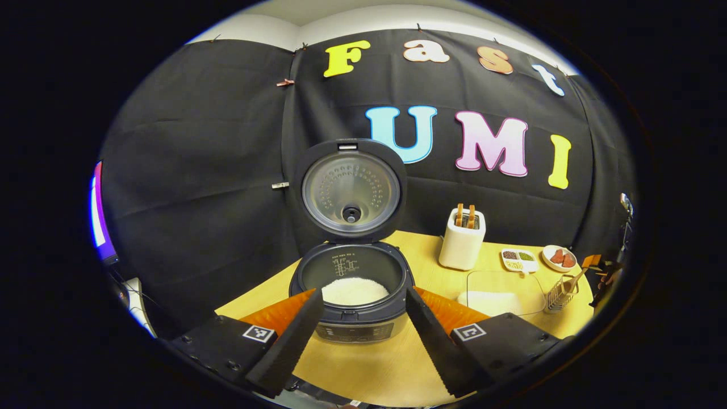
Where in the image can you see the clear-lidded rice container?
(500, 292)

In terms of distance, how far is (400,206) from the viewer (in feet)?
1.243

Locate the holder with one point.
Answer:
[559,292]

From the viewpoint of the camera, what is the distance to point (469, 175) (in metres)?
0.676

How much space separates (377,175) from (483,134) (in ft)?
1.988

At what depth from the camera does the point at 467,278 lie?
0.454 metres

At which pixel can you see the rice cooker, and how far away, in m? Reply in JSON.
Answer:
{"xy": [354, 286], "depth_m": 0.395}

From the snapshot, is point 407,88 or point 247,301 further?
point 407,88

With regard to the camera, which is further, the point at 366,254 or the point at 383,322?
the point at 366,254

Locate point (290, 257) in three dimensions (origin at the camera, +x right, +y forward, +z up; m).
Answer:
(-0.469, 1.048, -0.345)

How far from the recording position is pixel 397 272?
333 mm

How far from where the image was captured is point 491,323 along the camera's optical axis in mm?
57

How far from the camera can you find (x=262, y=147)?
0.805 metres

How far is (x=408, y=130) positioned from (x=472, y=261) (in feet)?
2.141

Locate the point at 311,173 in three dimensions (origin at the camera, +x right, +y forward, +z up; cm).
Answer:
(-10.6, 34.6, 8.1)

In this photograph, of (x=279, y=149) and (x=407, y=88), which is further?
(x=279, y=149)

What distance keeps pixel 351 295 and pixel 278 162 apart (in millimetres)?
886

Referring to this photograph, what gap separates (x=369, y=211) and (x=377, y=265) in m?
0.145

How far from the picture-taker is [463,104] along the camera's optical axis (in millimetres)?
579

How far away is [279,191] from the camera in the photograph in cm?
95.3
